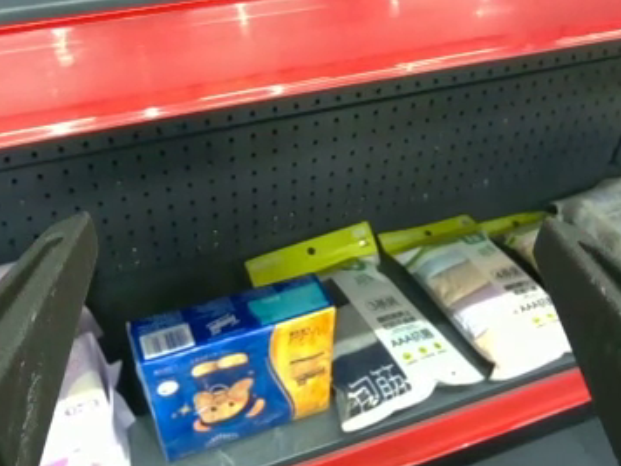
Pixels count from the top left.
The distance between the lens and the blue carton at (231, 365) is 45.3 centimeters.
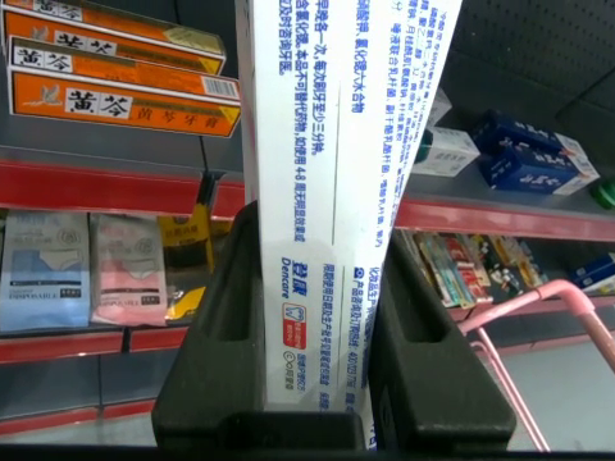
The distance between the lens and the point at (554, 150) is 72.4 centimeters.
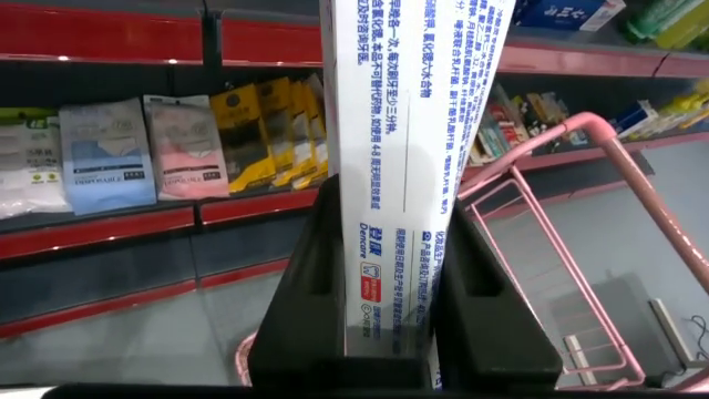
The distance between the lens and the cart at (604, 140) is 61.4 centimeters.
